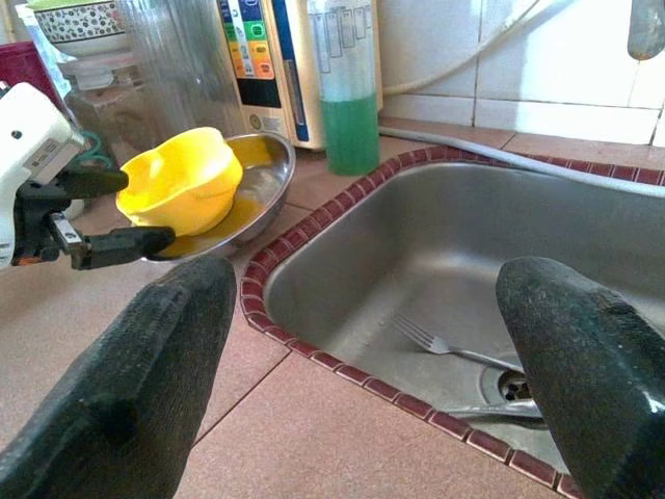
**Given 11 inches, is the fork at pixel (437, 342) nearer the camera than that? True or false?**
False.

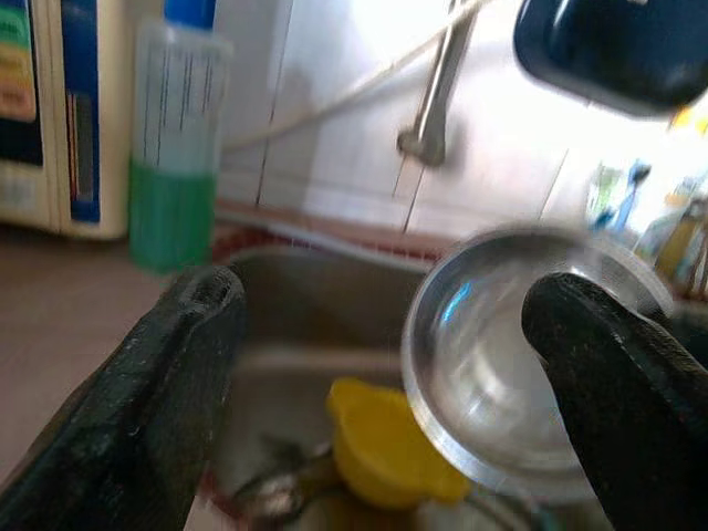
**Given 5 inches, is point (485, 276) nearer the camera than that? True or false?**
False.

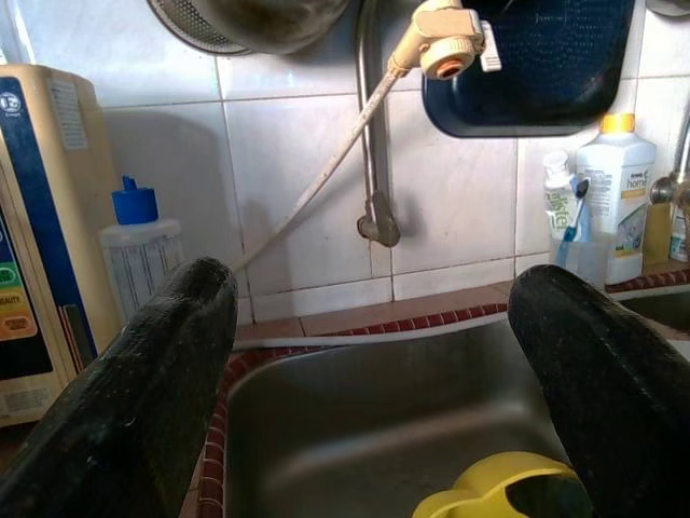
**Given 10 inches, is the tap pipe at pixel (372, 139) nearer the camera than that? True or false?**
False.

